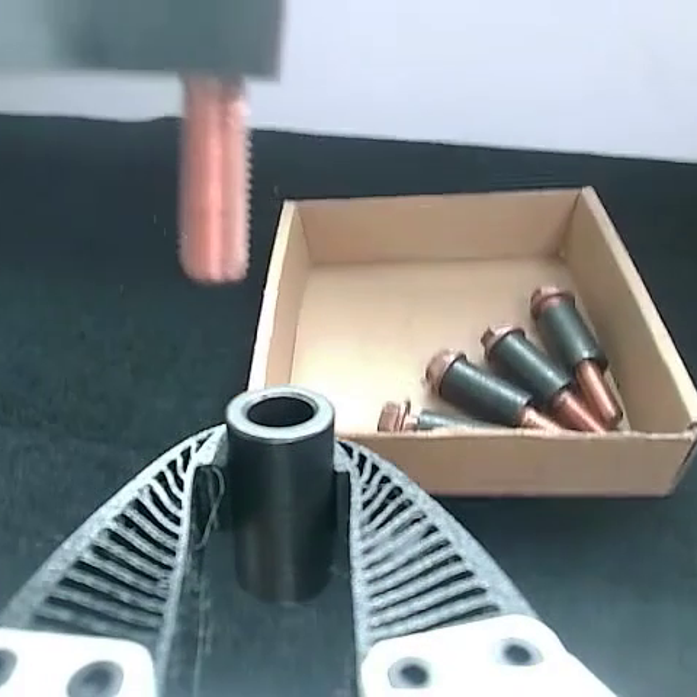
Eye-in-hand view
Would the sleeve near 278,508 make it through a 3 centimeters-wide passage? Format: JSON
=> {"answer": true}
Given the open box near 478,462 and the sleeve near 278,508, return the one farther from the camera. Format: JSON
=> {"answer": "open box"}
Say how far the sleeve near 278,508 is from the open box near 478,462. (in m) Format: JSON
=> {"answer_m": 0.152}
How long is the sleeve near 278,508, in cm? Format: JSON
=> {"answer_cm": 4.0}
